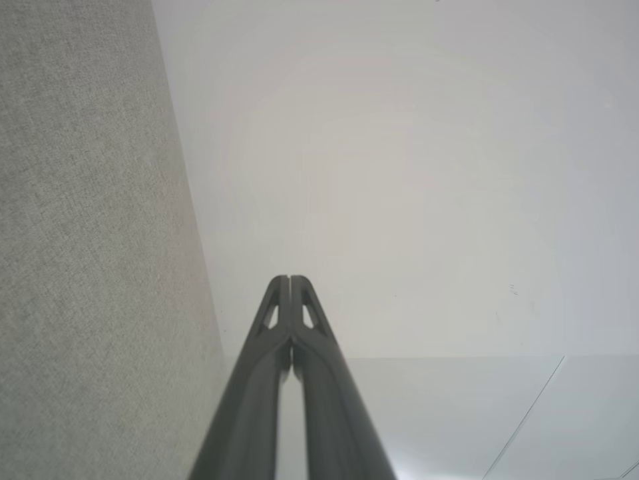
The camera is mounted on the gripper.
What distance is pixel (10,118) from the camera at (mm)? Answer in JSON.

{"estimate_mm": 144}

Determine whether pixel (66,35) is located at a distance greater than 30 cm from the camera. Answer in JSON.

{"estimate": false}

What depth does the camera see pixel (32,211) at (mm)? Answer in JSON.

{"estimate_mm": 158}

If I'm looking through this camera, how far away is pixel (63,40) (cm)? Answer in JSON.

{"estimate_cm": 18}

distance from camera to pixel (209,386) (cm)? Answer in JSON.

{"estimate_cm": 47}

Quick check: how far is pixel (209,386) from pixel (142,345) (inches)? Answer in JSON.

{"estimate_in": 9}

